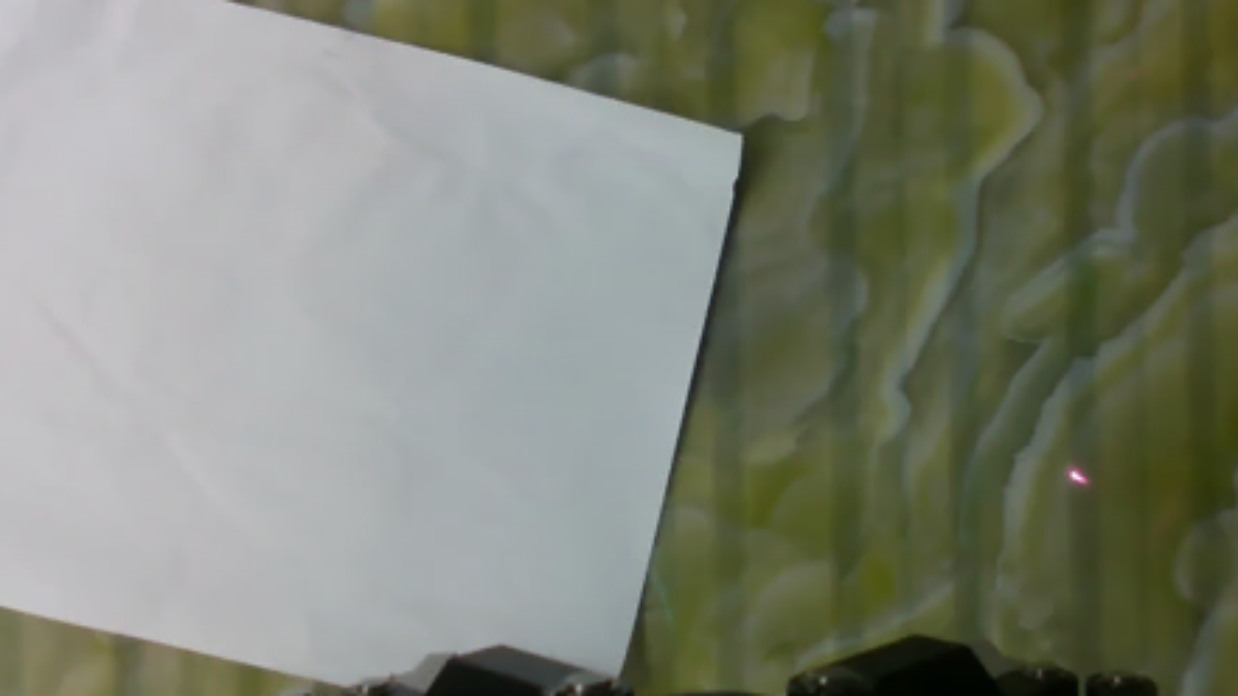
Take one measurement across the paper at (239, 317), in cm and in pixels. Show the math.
True span: about 21.0 cm
Opposite edges: (165, 641), (307, 23)
Apparent span = sqrt((307 - 165)^2 + (641 - 23)^2) = 634 px
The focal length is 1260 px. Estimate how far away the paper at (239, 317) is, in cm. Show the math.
Depth = focal length * true span / apparent span = 1260 * 21.0 / 634 = 41.7 cm
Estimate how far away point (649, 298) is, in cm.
42.3
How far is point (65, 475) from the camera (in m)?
0.420
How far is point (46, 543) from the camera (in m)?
0.420
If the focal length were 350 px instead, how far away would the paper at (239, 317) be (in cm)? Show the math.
Depth = focal length * true span / apparent span = 350 * 21.0 / 634 = 11.6 cm
